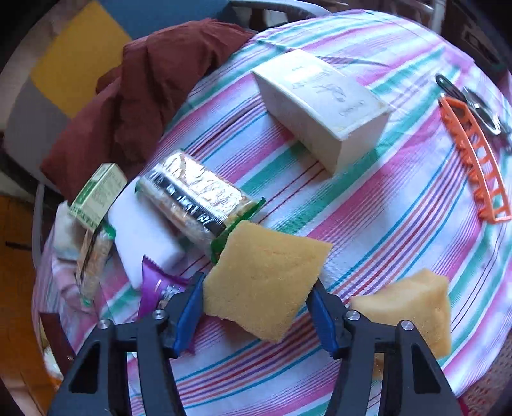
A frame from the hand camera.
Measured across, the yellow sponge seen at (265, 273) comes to 0.053m.
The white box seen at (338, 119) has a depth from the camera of 0.094m.
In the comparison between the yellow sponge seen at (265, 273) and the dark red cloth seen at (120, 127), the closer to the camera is the yellow sponge.
